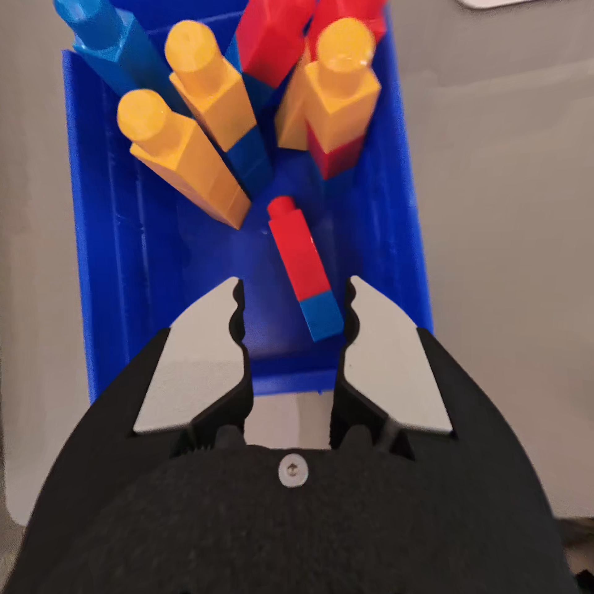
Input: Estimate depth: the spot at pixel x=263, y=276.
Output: Estimated at 0.254 metres.
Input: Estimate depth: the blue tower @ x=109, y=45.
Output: Estimated at 0.149 metres.
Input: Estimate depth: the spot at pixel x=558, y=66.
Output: Estimated at 0.237 metres.
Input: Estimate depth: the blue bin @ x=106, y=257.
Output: Estimated at 0.178 metres.
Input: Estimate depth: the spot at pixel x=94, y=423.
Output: Estimated at 0.061 metres.
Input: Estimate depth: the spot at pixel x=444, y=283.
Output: Estimated at 0.241 metres.
